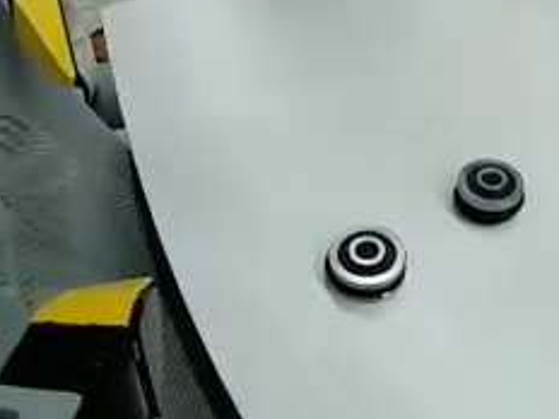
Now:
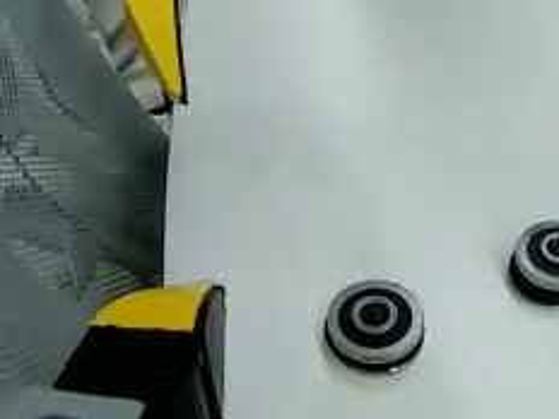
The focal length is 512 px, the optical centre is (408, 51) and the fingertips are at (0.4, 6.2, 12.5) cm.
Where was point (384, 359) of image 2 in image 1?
[380, 285]
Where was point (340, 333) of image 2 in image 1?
[343, 269]
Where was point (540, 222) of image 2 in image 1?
[472, 161]
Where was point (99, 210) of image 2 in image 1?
[79, 221]
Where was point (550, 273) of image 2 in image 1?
[487, 198]
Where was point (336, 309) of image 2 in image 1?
[334, 251]
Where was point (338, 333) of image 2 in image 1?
[341, 269]
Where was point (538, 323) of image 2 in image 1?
[484, 239]
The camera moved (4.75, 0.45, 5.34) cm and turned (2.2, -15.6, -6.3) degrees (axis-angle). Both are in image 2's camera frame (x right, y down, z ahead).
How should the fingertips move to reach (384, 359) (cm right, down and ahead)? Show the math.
In image 1: (380, 285)
Lens distortion: large, but it has little effect on this depth
With the camera's turn undone = (380, 285) rotated by (-2.2, 15.6, 6.3) degrees = (494, 316)
Parallax in x = 494 - 384 = 110 px
Pixels from centre = 494 - 408 = 86 px
Depth = (focal length * move right - pixels from centre * move ahead) / parallax = (512 * 4.75 - 86 * 5.34) / 110 = (2432 - 459.24) / 110 = 1972.76 / 110 = 17.9 cm
Right of the camera: about -0.9 cm
Down from the camera: about 12.4 cm
From the fingertips = (right, down, depth) - fingertips = (-0.9, 12.4, 17.9) - (0.4, 6.2, 12.5) = (-1.3, 6.2, 5.4) cm
Would closing now pinch that exact spot? no
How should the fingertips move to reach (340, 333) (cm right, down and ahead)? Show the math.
In image 1: (343, 269)
Lens distortion: large, but it has little effect on this depth
With the camera's turn undone = (343, 269) rotated by (-2.2, 15.6, 6.3) degrees = (458, 291)
Parallax in x = 458 - 340 = 118 px
Pixels from centre = 458 - 408 = 50 px
Depth = (focal length * move right - pixels from centre * move ahead) / parallax = (512 * 4.75 - 50 * 5.34) / 118 = (2432 - 267) / 118 = 2165 / 118 = 18.3 cm
Right of the camera: about -2.7 cm
Down from the camera: about 11.4 cm
From the fingertips = (right, down, depth) - fingertips = (-2.7, 11.4, 18.3) - (0.4, 6.2, 12.5) = (-3.1, 5.2, 5.8) cm
Would closing now pinch that exact spot? no
